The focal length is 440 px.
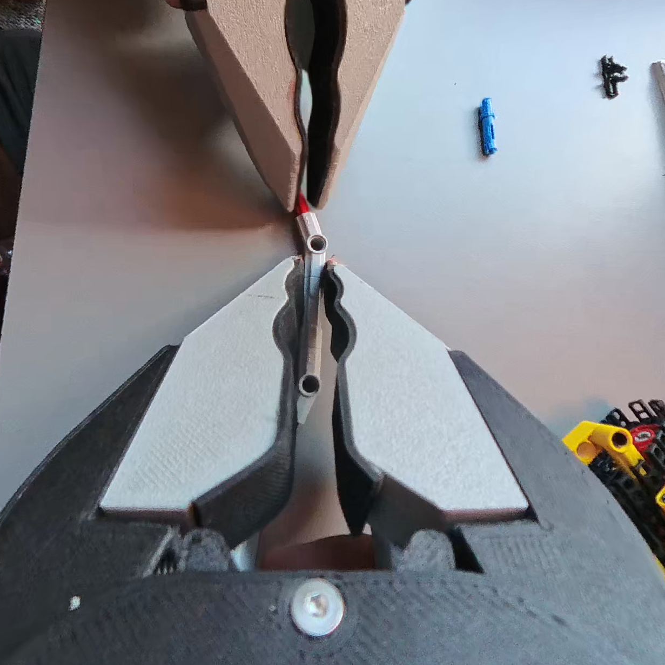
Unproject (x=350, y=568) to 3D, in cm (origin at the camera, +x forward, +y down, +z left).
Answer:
(13.1, 6.8, -0.4)

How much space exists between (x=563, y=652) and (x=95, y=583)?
5.5cm

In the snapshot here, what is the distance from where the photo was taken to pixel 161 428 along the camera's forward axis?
76 mm

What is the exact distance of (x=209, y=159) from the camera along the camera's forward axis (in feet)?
0.497

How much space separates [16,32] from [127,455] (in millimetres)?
401

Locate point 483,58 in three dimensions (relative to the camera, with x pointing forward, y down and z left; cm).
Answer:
(18.8, -12.1, -6.5)

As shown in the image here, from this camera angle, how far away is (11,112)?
0.921ft

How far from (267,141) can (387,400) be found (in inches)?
3.42

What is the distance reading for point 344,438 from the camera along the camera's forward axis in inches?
3.01

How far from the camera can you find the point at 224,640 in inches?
1.91

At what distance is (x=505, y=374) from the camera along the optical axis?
6.48 inches

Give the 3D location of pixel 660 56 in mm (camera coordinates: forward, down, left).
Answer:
(213, -136, -160)

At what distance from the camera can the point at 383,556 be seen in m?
0.126

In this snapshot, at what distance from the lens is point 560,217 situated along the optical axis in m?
0.183

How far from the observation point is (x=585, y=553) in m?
0.063
